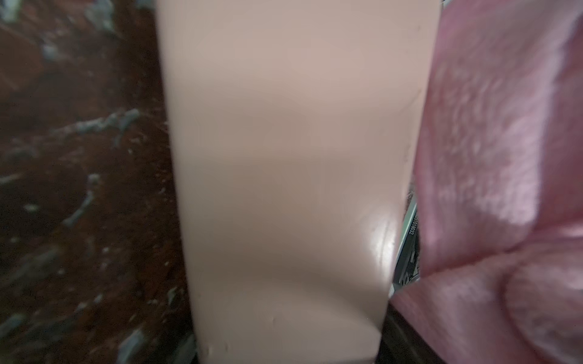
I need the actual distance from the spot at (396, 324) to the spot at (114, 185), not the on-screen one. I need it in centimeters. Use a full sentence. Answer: The 3D distance between the spot at (396, 324) and the spot at (114, 185) comes to 10.6 centimetres.
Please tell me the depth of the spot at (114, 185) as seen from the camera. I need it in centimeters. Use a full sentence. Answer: The estimated depth of the spot at (114, 185) from the camera is 6.8 centimetres.
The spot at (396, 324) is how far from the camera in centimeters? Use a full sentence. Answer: The spot at (396, 324) sits 7.1 centimetres from the camera.
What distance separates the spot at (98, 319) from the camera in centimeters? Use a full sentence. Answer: The distance from the camera to the spot at (98, 319) is 6.8 centimetres.
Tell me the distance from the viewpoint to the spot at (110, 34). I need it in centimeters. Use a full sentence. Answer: The z-distance from the camera to the spot at (110, 34) is 6.4 centimetres.
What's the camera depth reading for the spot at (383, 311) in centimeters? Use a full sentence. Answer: From the lens, the spot at (383, 311) is about 7.0 centimetres away.
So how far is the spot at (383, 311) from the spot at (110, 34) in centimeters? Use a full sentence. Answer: The direct distance between the spot at (383, 311) and the spot at (110, 34) works out to 12.2 centimetres.
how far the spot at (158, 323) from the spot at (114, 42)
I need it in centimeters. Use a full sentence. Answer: Taking depth into account, the spot at (158, 323) and the spot at (114, 42) are 9.6 centimetres apart.
